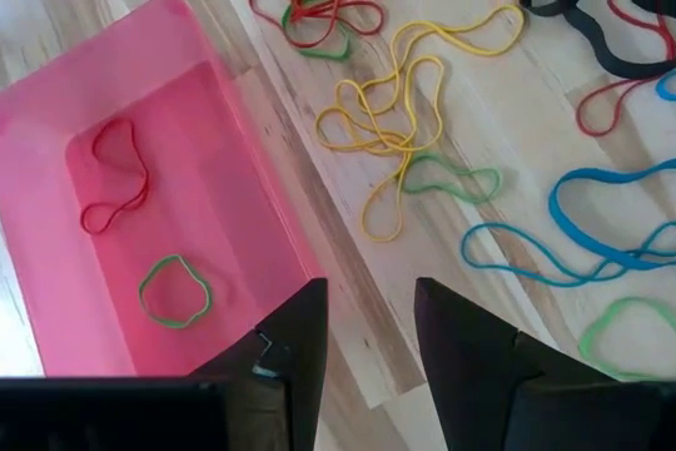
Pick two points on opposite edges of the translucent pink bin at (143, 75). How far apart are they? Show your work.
True size ≈ 19.1 cm
Edges: (14, 262), (258, 143)
Apparent size = √((258 - 14)² + (262 - 143)²) = 271 px
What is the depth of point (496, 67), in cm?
30.3
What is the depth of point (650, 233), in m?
0.266
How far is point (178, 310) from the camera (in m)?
0.321
